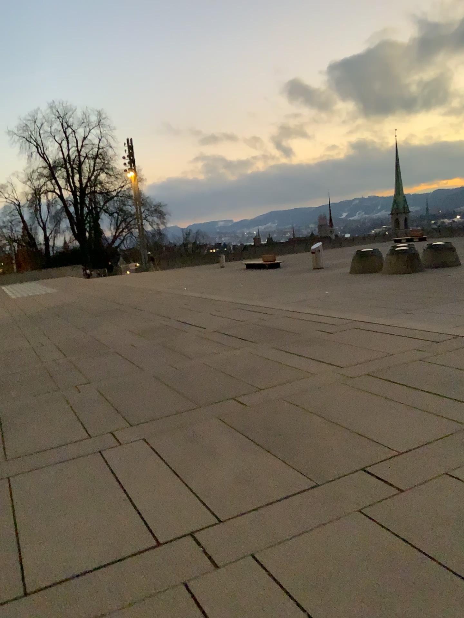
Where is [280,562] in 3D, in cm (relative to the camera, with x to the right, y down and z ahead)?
(26, 137, 270)

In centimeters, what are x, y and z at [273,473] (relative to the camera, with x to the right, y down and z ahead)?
(30, 123, 371)

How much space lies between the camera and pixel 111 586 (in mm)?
2676

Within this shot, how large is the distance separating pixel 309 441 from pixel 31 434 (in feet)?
8.77

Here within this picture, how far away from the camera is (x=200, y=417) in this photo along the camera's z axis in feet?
16.3

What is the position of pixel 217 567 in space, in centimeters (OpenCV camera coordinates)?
(-7, 141, 273)

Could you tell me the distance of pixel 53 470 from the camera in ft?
13.5

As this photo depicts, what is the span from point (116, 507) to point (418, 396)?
2884 mm

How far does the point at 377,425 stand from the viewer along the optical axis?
432cm

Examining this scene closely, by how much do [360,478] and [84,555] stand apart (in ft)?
5.97

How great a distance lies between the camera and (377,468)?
141 inches

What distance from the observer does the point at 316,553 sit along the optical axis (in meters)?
2.75

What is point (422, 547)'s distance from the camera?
269 centimetres

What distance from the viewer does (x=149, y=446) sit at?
443cm

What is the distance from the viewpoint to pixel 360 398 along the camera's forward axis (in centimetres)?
497
